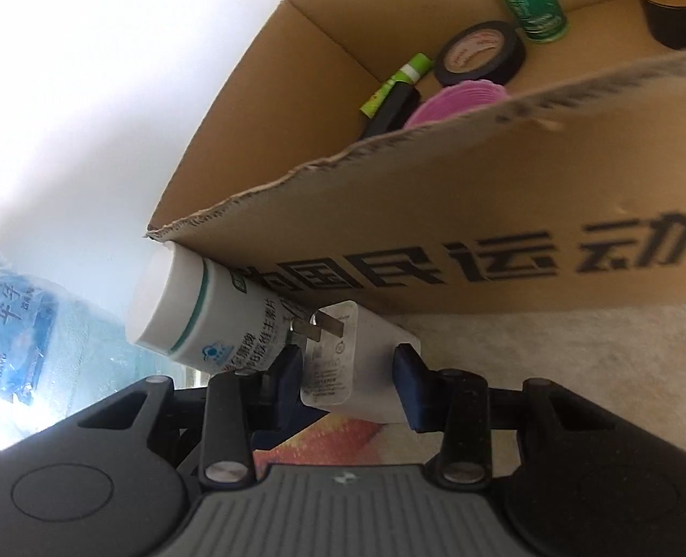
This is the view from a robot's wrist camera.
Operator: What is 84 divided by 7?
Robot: Twelve
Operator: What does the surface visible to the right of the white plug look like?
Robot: It is a light beige surface with a faintly mottled look.
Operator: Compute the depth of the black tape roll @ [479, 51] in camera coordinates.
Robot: about 22.5cm
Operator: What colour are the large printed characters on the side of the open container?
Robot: Black
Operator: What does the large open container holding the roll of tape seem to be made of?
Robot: Brown corrugated cardboard
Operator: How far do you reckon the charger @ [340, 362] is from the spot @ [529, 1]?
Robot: about 22.6cm
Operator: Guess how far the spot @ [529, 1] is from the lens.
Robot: about 17.8cm
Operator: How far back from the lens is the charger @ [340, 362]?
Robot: about 13.7cm
